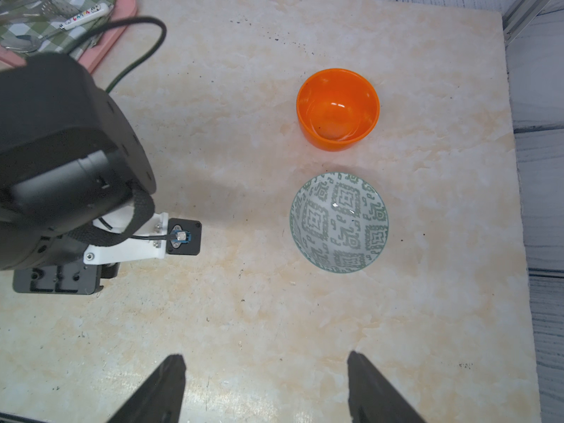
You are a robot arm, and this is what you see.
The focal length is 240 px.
Operator: how far is pixel 489,234 from pixel 280,189 in real life
Report lengths in inches. Just the number.
Robot: 11.4
Operator: Please verify whether the lens is less than 6 inches from pixel 489,234. (yes/no)
Robot: No.
Operator: Farther one, pixel 165,371 or pixel 99,403?
Robot: pixel 99,403
Operator: What's the depth of pixel 72,401 in this frame? Report lengths in inches. Just the number.
Robot: 10.4
Operator: Could you estimate how far pixel 280,189 is from the camera? Report lengths in inches. Just the number.
Robot: 13.6
Operator: What's the camera's distance to pixel 264,361? Report lengths in inches. Just the number.
Robot: 11.3
Operator: How far apart are pixel 264,361 and pixel 99,403 in real space, point to point? Report lengths in inches. Just the number.
Robot: 8.2
Operator: What distance separates pixel 522,396 from the camera? Report lengths in inches. Just the number.
Robot: 11.4
